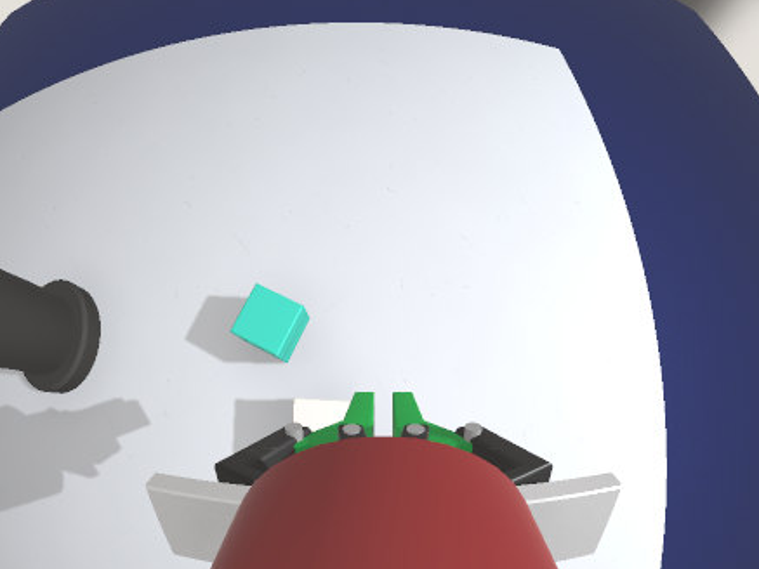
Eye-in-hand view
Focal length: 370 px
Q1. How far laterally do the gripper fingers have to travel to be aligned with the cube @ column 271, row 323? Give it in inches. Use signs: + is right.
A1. -2.5

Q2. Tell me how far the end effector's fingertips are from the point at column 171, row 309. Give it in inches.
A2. 7.8

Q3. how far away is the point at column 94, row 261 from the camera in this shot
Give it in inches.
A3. 9.5

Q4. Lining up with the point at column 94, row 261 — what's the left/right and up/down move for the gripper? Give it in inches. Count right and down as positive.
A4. (-9.5, -2.0)

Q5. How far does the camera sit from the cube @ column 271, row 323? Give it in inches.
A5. 8.3

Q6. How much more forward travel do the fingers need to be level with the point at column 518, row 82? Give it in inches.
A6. 10.1

